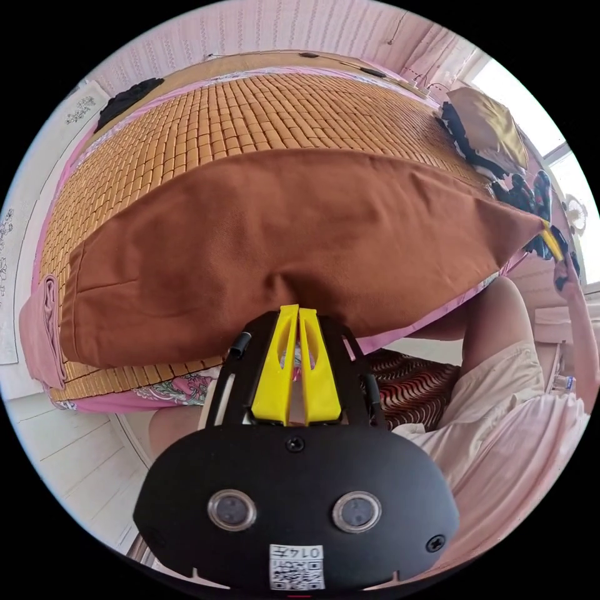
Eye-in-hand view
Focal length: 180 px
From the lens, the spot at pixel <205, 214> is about 19 cm away.
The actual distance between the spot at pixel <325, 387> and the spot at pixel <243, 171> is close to 28 cm.
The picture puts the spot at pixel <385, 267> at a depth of 23 cm.
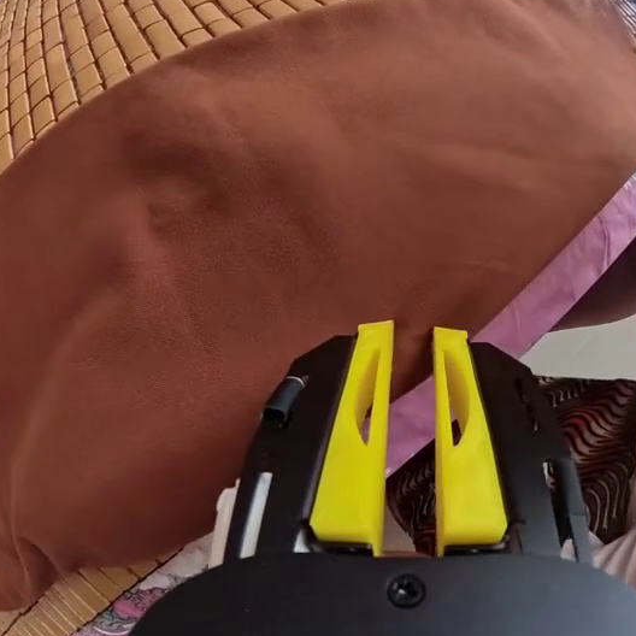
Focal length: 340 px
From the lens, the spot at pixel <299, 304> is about 21 cm away.
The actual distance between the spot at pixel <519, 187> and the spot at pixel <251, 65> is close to 24 cm.
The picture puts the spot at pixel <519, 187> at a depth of 22 cm.
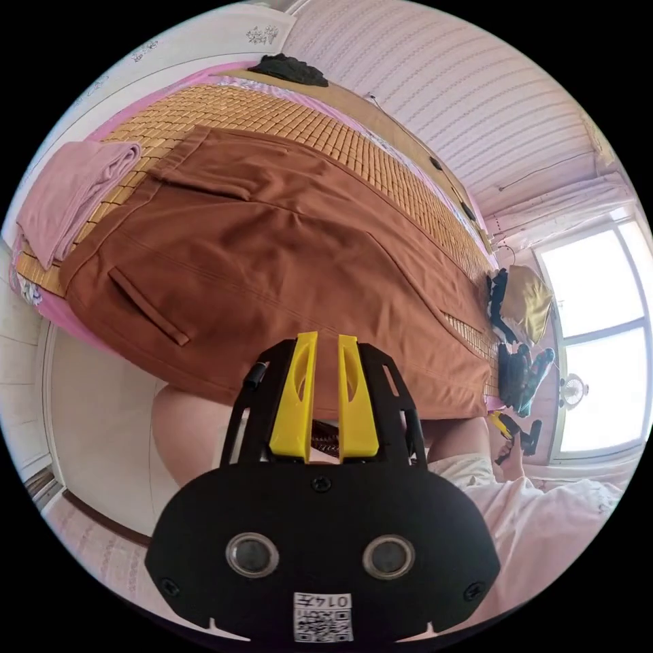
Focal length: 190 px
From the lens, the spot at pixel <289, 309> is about 27 cm away.
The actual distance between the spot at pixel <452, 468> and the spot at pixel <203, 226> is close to 72 cm.
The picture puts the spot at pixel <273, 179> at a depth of 27 cm.
